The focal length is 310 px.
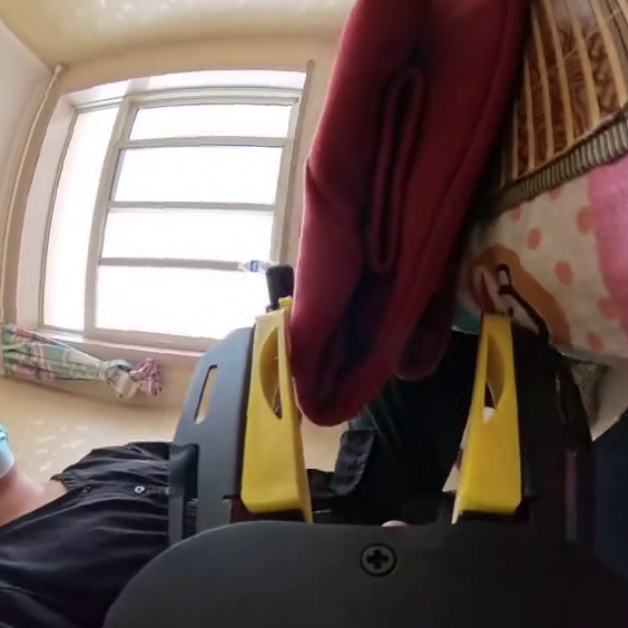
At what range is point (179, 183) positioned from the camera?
183.8 centimetres

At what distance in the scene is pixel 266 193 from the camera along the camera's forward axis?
1800 mm

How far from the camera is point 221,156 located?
180.7 cm

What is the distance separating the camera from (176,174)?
183.5 cm

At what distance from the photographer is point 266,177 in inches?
70.69

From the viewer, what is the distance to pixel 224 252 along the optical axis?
72.67 inches

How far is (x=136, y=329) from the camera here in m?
1.928

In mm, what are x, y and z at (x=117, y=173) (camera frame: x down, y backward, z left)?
(-938, -1842, 1388)

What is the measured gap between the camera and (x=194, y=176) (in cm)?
182.7

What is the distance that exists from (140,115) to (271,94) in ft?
3.168

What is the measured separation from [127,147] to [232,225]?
1.014 metres

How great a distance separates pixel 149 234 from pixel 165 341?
676 millimetres

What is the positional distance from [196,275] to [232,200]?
1.615 feet

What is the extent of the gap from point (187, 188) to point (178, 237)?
1.016ft

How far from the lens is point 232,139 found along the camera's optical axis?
1.788 metres

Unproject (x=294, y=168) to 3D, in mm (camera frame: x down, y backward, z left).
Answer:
(-795, -1634, 131)

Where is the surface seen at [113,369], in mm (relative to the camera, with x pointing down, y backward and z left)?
(301, -1622, 1171)
